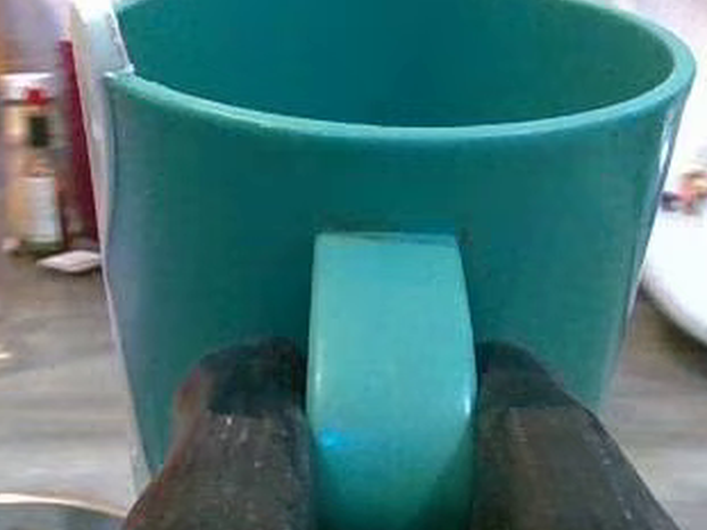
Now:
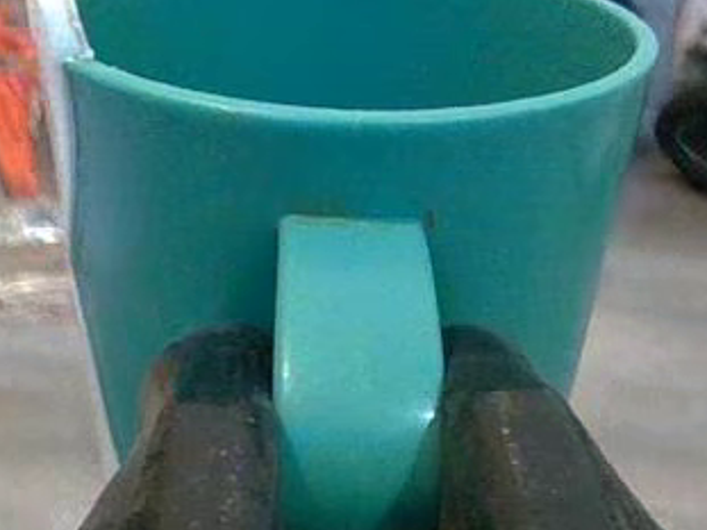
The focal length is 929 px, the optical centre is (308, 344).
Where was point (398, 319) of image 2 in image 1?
moved
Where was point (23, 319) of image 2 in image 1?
out of view
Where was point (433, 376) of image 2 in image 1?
moved
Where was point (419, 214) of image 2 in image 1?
moved
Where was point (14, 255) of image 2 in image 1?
out of view
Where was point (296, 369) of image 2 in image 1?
moved
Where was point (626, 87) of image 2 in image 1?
on the gripper
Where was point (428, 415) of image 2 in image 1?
moved
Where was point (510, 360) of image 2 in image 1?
on the gripper
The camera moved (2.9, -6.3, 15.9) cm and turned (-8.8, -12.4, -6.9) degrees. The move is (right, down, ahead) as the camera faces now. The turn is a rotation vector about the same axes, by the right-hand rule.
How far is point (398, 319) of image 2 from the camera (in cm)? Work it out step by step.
In image 1: it moved, so can't triangulate
Estimated depth ≈ 8.2 cm
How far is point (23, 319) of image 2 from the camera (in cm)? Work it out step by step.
In image 1: out of view, so can't triangulate
Estimated depth ≈ 34.2 cm
